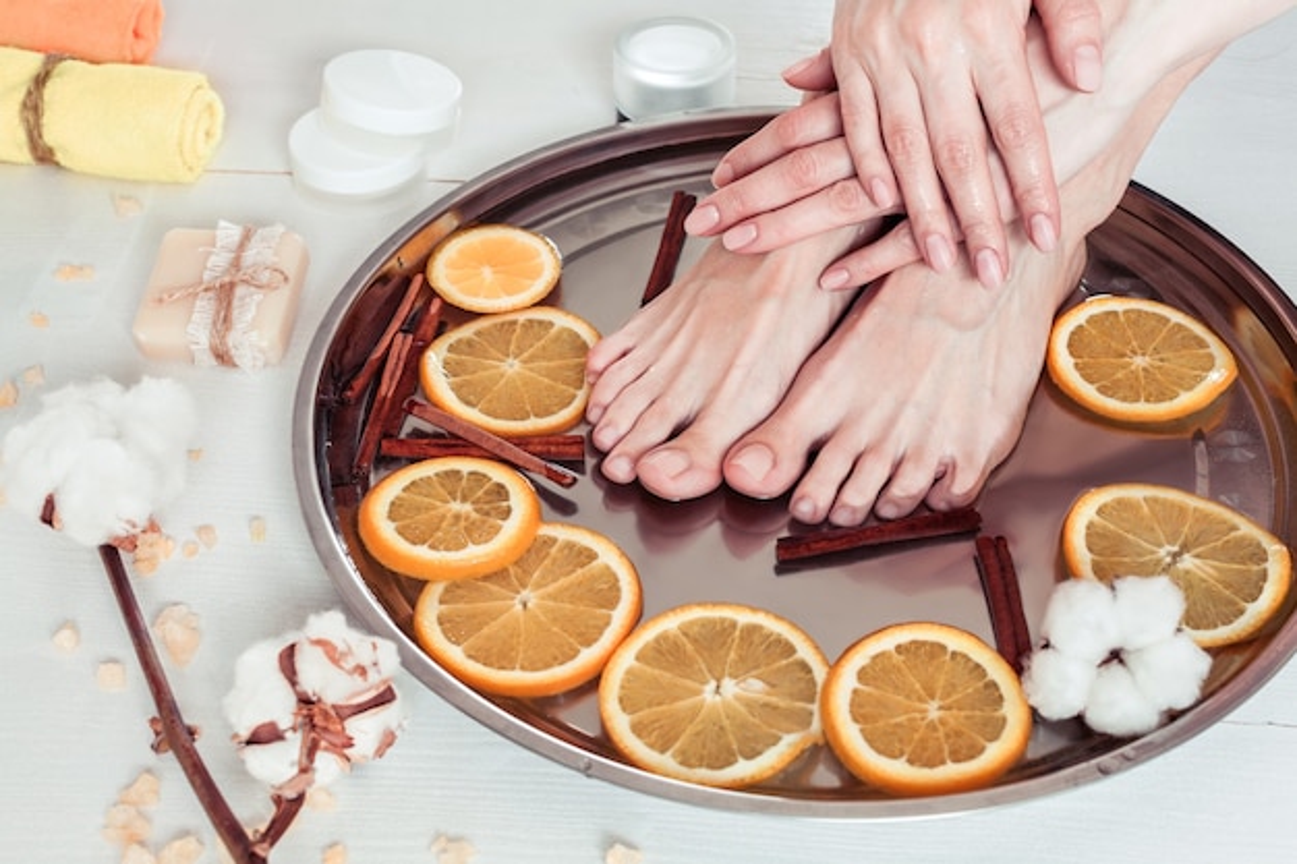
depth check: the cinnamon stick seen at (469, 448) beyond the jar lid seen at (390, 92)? no
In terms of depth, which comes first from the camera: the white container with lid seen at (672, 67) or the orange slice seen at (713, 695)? the orange slice
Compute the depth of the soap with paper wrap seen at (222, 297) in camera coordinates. ~0.934 meters
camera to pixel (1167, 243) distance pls ~0.959 meters
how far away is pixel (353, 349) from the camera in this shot ~0.918 meters
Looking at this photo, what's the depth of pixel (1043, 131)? ~0.865 meters
